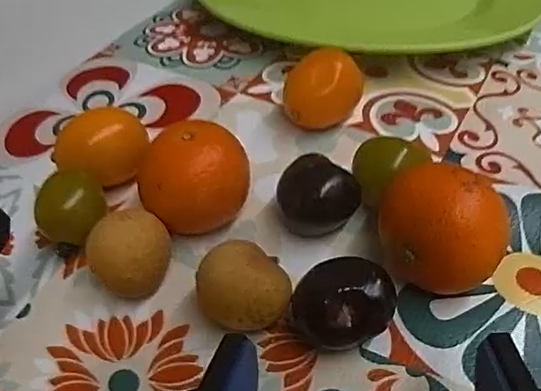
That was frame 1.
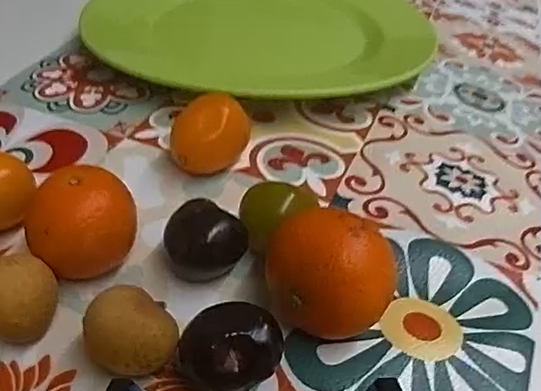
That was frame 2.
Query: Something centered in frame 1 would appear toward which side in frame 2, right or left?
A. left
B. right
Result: A
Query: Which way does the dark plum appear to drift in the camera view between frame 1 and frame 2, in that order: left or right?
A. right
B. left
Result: B
